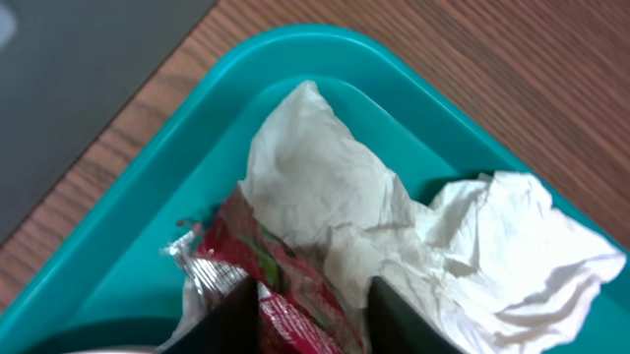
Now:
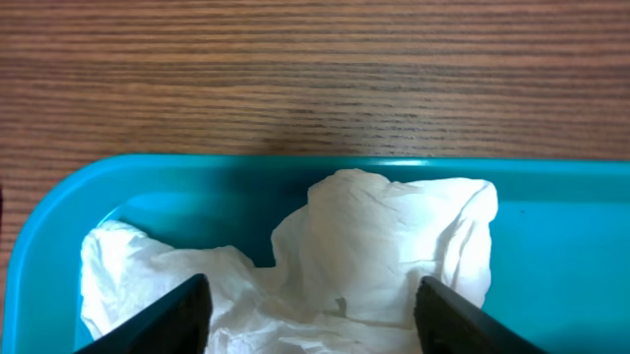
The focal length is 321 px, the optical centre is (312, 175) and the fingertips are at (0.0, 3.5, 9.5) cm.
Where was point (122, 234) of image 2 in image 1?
[319, 100]
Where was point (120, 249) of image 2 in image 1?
[317, 110]
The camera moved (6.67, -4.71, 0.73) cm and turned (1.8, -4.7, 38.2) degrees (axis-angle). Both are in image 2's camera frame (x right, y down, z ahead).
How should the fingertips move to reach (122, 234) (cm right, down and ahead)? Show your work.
Match in image 1: (319, 100)
Lens distortion: small
With the camera's turn undone = (319, 100) rotated by (-1.8, 4.7, -38.2) degrees = (299, 113)
Disparity in x = 299 - 122 = 177 px
Pixels from centre = 299 - 312 = -13 px
Depth = (focal length * move right - pixels from centre * move ahead) / disparity = (321 * 6.67 - (-13) * 0.73) / 177 = (2141.07 - (-9.49)) / 177 = 2150.56 / 177 = 12.2 cm
Right of the camera = (x - centre x) * depth / focal length = (122 - 312) * 12.2 / 321 = -7.2 cm
Down from the camera = (y - centre y) * depth / focal length = (234 - 175) * 12.2 / 321 = 2.2 cm
Offset = (right, down, depth) - fingertips = (-7.2, 2.2, 12.2) - (0.0, 3.5, 9.5) = (-7.2, -1.3, 2.7) cm
If I closed now, would that point be between the fingertips? no
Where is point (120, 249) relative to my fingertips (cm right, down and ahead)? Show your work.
Match in image 1: (317, 110)
Lens distortion: small
With the camera's turn undone = (317, 110) rotated by (-1.8, 4.7, -38.2) degrees = (304, 122)
Disparity in x = 304 - 120 = 184 px
Pixels from centre = 304 - 312 = -8 px
Depth = (focal length * move right - pixels from centre * move ahead) / disparity = (321 * 6.67 - (-8) * 0.73) / 184 = (2141.07 - (-5.84)) / 184 = 2146.91 / 184 = 11.7 cm
Right of the camera = (x - centre x) * depth / focal length = (120 - 312) * 11.7 / 321 = -7.0 cm
Down from the camera = (y - centre y) * depth / focal length = (249 - 175) * 11.7 / 321 = 2.7 cm
Offset = (right, down, depth) - fingertips = (-7.0, 2.7, 11.7) - (0.0, 3.5, 9.5) = (-7.0, -0.8, 2.2) cm
If I closed now, would that point be between the fingertips? no
